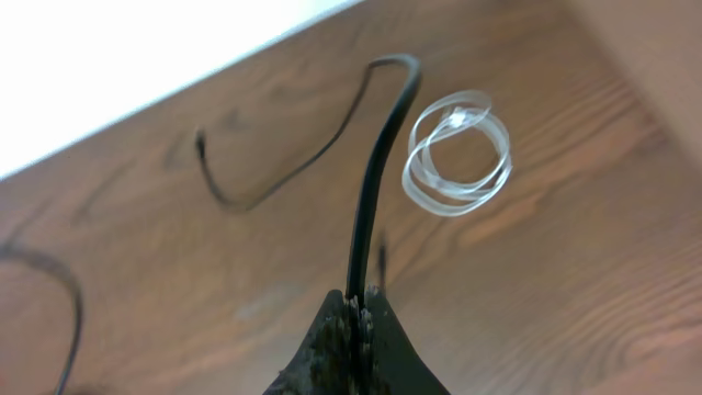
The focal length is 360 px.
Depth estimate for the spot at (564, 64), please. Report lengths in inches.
Around 16.9 in.
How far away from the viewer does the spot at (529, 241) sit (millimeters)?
Around 394 mm.
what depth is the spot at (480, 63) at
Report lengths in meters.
Around 0.441 m.
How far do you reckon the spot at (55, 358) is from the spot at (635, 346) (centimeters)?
Around 65.6 cm.
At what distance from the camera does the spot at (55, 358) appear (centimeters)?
Around 42.8 cm.
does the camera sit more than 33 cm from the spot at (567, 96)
Yes.
